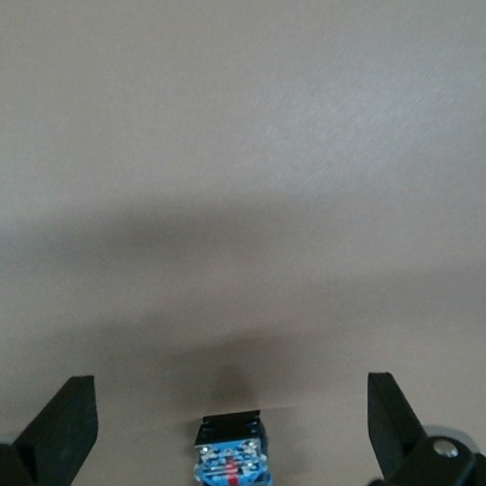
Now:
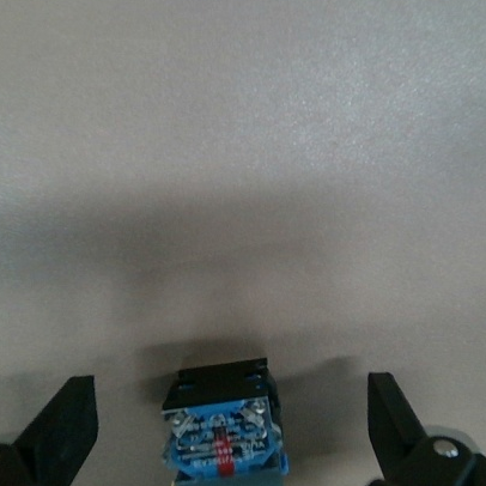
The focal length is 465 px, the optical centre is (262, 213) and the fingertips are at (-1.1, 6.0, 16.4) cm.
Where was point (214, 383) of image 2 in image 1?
[227, 427]
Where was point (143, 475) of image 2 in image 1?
[182, 485]
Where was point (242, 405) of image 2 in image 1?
[243, 443]
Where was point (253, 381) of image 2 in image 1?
[250, 427]
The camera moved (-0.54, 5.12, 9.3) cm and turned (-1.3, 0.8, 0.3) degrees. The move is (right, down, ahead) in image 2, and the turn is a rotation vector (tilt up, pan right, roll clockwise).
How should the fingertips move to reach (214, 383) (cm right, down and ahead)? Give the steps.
In image 1: (227, 427)
Lens distortion: small
Without the rotation = (227, 427) rotated by (1.3, -0.8, -0.3) degrees = (222, 415)
Disparity in y = 415 - 383 = 32 px
Pixels from centre = 415 - 213 = 202 px
Depth = (focal length · move down - pixels from centre · move ahead) / disparity = (465 · 5.12 - 202 · 9.3) / 32 = (2380.8 - 1878.6) / 32 = 502.2 / 32 = 15.7 cm
Right of the camera = (x - centre x) · depth / focal length = (214 - 262) · 15.7 / 465 = -1.6 cm
Down from the camera = (y - centre y) · depth / focal length = (383 - 213) · 15.7 / 465 = 5.7 cm
From the fingertips = (right, down, depth) - fingertips = (-1.6, 5.7, 15.7) - (-1.1, 6.0, 16.4) = (-0.5, -0.3, -0.7) cm
Is that point where the fingertips would close? yes
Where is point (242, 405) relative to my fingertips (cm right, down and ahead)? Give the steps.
In image 1: (243, 443)
Lens distortion: small, but the point shifts too little to triangulate reliably
Depth ≈ 13.9 cm
Right of the camera = (x - centre x) · depth / focal length = (242 - 262) · 13.9 / 465 = -0.6 cm
Down from the camera = (y - centre y) · depth / focal length = (405 - 213) · 13.9 / 465 = 5.7 cm
From the fingertips = (right, down, depth) - fingertips = (-0.6, 5.7, 13.9) - (-1.1, 6.0, 16.4) = (0.5, -0.3, -2.5) cm
Is that point where the fingertips would close? yes
